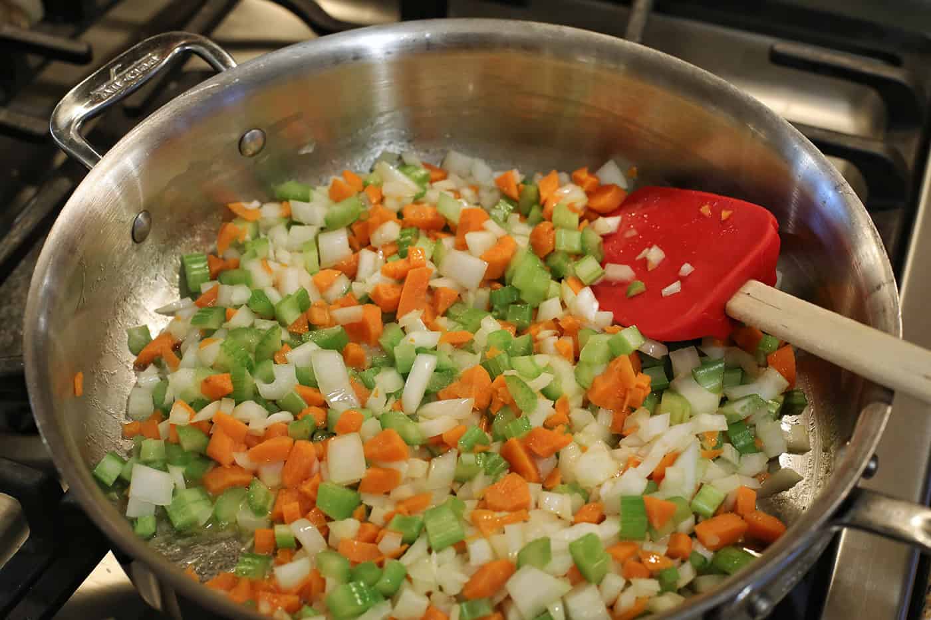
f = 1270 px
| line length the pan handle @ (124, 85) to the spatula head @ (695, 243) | 218 mm |
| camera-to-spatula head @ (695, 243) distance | 482 mm |
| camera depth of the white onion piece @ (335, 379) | 458 mm |
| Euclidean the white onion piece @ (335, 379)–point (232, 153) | 106 mm |
